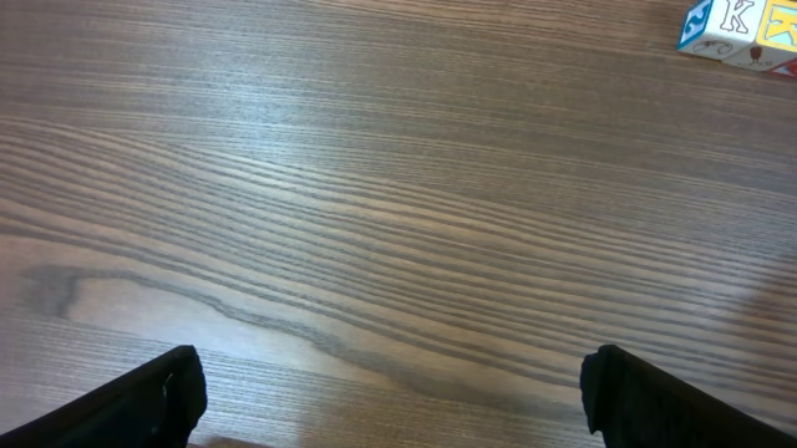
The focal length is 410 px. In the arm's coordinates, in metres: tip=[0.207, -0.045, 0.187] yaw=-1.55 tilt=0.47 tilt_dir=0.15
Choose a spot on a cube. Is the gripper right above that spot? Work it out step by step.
Cube: pixel (720, 23)
Where the gripper would land: (416, 274)
Offset right in the picture ≈ 0.189 m
Offset up in the picture ≈ 0.162 m
Picture right, in the arm's axes = (cos(yaw), sin(yaw)) = (cos(-1.55), sin(-1.55)) = (0.021, -1.000)
Picture up, in the arm's axes = (-sin(yaw), cos(yaw)) = (1.000, 0.021)
Move = offset right · picture right + offset up · picture up = 0.189 · (0.021, -1.000) + 0.162 · (1.000, 0.021) = (0.166, -0.186) m
Goal = tip + move = (0.207, -0.045) + (0.166, -0.186) = (0.373, -0.231) m
Length of the move = √(0.166² + (-0.186)²) = 0.249 m
Lined up (within 0.02 m)? 0.249 ≥ 0.02, so no
